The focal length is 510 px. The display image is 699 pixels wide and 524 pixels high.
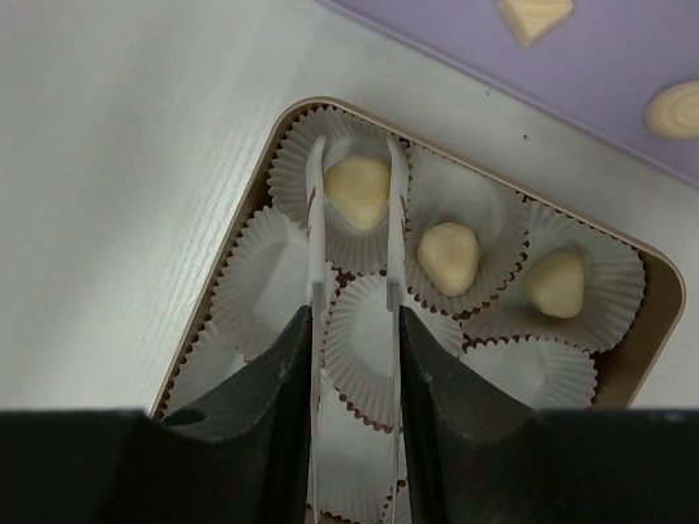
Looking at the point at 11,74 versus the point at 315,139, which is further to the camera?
the point at 11,74

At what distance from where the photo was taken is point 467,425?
6.8 centimetres

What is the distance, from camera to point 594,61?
240 mm

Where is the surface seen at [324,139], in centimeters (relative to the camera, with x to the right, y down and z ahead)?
(-1.1, -5.3, 22.1)

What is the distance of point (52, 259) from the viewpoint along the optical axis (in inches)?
11.17

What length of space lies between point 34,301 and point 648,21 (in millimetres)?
352

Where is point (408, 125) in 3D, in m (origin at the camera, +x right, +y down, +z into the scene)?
(0.030, -0.069, 0.255)

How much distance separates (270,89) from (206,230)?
81mm

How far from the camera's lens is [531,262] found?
24.9 cm

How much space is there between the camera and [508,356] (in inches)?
9.79

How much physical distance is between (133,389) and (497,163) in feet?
0.77

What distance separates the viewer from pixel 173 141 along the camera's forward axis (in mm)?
268

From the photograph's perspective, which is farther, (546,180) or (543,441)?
(546,180)

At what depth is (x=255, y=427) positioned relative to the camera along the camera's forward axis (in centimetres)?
7.0

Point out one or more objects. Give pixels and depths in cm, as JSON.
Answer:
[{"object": "cream chocolate", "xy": [358, 191], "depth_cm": 21.3}, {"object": "purple tray", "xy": [678, 16], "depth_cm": 23.3}, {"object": "cream square", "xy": [531, 7], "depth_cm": 22.6}]

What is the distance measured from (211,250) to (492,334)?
0.496ft

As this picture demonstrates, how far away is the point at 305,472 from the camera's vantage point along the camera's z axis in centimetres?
11.2

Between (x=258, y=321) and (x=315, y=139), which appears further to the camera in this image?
(x=258, y=321)
